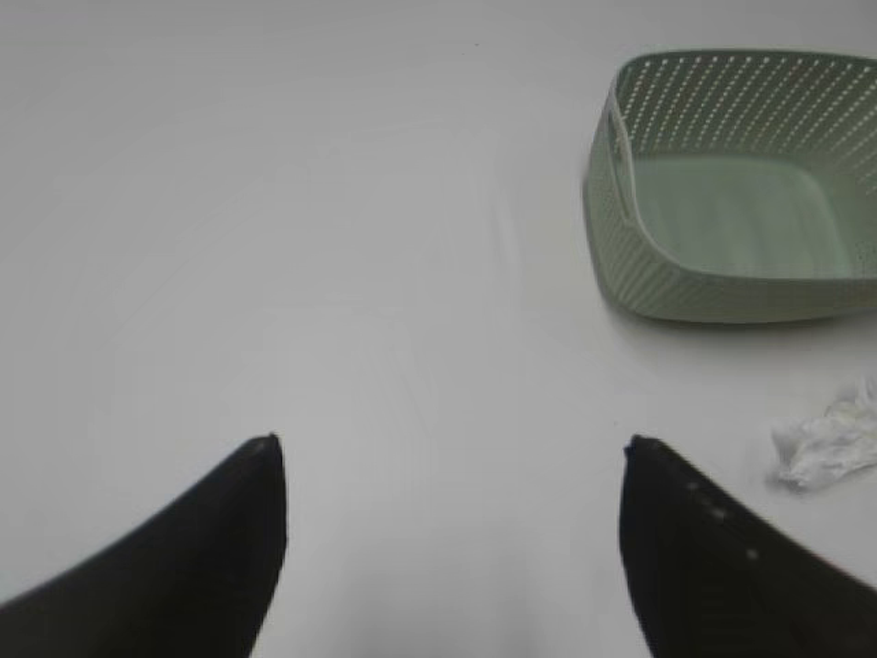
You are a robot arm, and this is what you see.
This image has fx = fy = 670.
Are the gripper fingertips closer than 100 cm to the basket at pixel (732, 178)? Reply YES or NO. YES.
